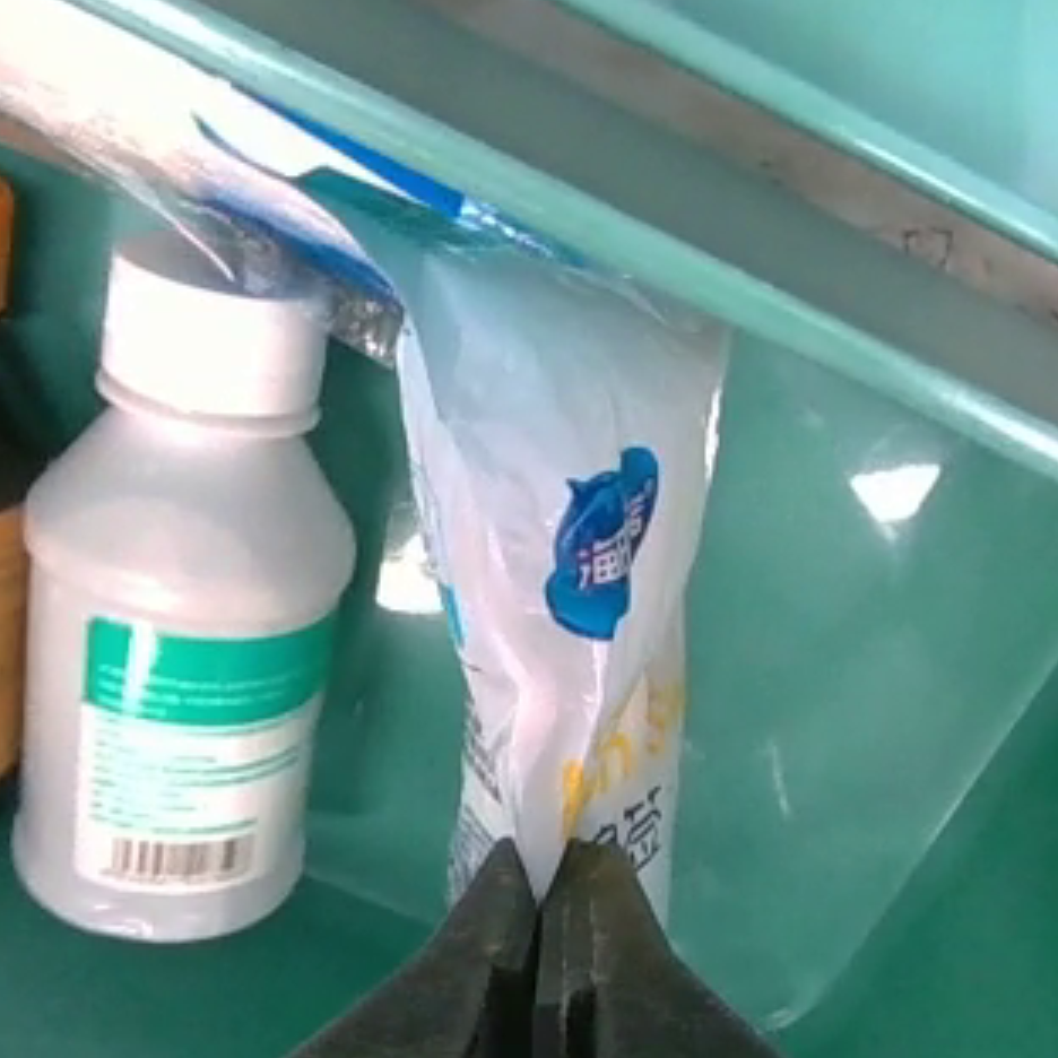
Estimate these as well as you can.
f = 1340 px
Sharing only one half of the picture, right or left, which half would mostly leave out the white bottle at 191,540?
Answer: Right
Counting pixel columns from the left edge, does the white bottle at 191,540 come before the middle column?
Answer: Yes
